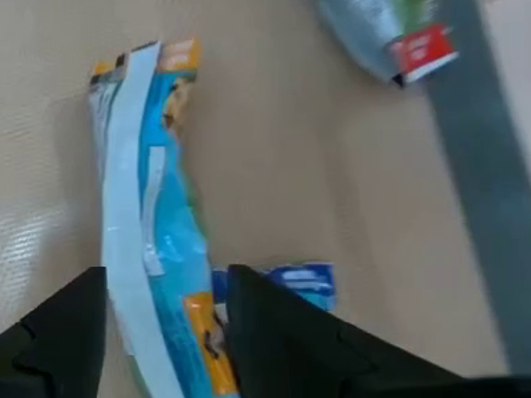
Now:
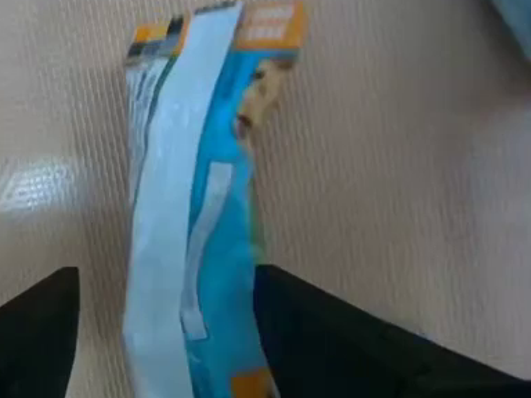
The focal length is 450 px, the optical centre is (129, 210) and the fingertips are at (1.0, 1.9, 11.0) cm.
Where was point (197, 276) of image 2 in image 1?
[152, 231]
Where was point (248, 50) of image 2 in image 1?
[167, 72]
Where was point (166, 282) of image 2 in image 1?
[129, 236]
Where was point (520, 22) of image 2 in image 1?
[351, 41]
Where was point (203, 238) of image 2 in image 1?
[153, 202]
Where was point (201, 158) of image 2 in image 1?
[142, 145]
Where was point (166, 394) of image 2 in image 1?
[137, 314]
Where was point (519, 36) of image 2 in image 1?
[350, 50]
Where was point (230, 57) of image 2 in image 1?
[155, 77]
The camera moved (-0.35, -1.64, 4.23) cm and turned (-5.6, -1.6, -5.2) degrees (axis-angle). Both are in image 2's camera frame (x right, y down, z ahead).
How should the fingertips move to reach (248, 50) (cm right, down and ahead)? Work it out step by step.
In image 1: (167, 72)
Lens distortion: small
Corrected for the turn = (167, 72) rotated by (5.6, 1.6, 5.2) degrees = (196, 27)
Disparity in x = 196 - 248 = -52 px
Pixels from centre = 196 - 129 = 67 px
Depth = (focal length * move right - pixels from centre * move ahead) / disparity = (450 * (-0.35) - 67 * 4.23) / (-52) = (-157.5 - 283.41) / (-52) = -440.91 / (-52) = 8.5 cm
Right of the camera = (x - centre x) * depth / focal length = (248 - 129) * 8.5 / 450 = 2.2 cm
Down from the camera = (y - centre y) * depth / focal length = (50 - 210) * 8.5 / 450 = -3.0 cm
Offset = (right, down, depth) - fingertips = (2.2, -3.0, 8.5) - (1.0, 1.9, 11.0) = (1.2, -4.9, -2.5) cm
If I closed now, would that point be between the fingertips? no
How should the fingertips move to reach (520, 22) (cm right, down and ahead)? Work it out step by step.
In image 1: (351, 41)
Lens distortion: small
Corrected for the turn = (351, 41) rotated by (5.6, 1.6, 5.2) degrees = (394, 9)
Disparity in x = 394 - 520 = -126 px
Pixels from centre = 394 - 129 = 265 px
Depth = (focal length * move right - pixels from centre * move ahead) / disparity = (450 * (-0.35) - 265 * 4.23) / (-126) = (-157.5 - 1120.95) / (-126) = -1278.45 / (-126) = 10.1 cm
Right of the camera = (x - centre x) * depth / focal length = (520 - 129) * 10.1 / 450 = 8.8 cm
Down from the camera = (y - centre y) * depth / focal length = (22 - 210) * 10.1 / 450 = -4.2 cm
Offset = (right, down, depth) - fingertips = (8.8, -4.2, 10.1) - (1.0, 1.9, 11.0) = (7.8, -6.1, -0.9) cm
If I closed now, would that point be between the fingertips? no
